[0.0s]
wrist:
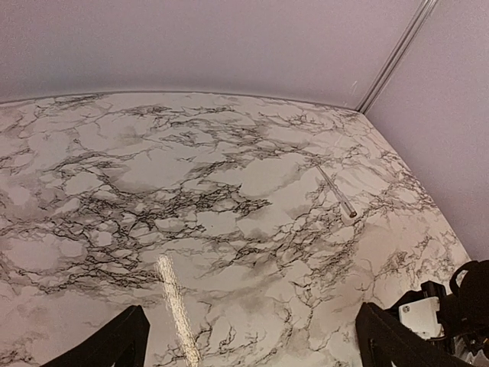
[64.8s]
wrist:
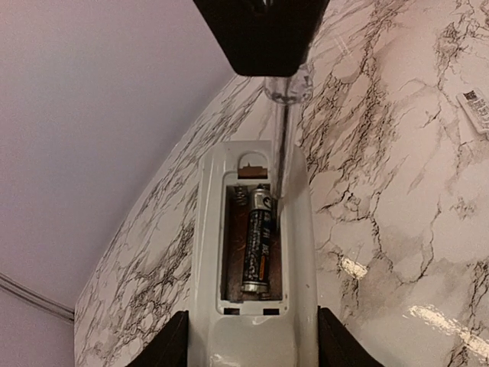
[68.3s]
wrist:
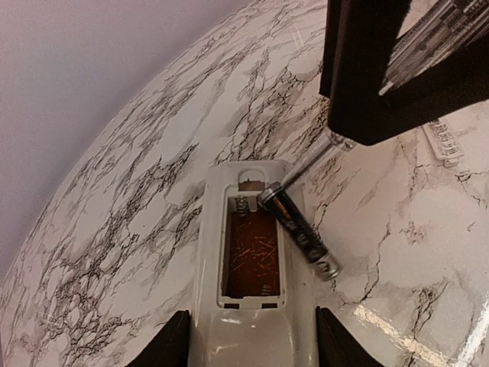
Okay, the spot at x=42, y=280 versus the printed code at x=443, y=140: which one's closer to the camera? The closer one is the printed code at x=443, y=140.
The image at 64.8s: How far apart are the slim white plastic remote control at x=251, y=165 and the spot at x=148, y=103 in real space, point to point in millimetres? I'd say 535 millimeters.
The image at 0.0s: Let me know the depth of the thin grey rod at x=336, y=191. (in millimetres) Roughly 488 millimeters from the viewpoint.
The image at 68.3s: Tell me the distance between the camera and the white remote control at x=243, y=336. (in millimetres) Approximately 78 millimeters.
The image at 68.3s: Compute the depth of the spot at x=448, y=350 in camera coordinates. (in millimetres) It's roughly 94 millimeters from the lens.
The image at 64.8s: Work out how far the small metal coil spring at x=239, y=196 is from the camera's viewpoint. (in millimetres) I'd say 107 millimeters.
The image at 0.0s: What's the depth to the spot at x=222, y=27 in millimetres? Its depth is about 484 millimeters.
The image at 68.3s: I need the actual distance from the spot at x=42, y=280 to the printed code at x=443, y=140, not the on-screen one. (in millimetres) About 531 millimeters apart.
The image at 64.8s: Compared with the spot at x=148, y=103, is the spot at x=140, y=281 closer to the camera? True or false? true
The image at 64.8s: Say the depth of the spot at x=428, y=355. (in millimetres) 96 millimeters or so.
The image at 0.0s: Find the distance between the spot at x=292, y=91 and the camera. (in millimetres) I'd say 710 millimeters.
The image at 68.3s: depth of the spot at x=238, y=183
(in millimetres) I'd say 119 millimeters.
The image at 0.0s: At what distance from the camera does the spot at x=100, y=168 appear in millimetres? It's roughly 345 millimeters from the lens.
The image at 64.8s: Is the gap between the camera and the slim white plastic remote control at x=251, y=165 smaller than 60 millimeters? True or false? false
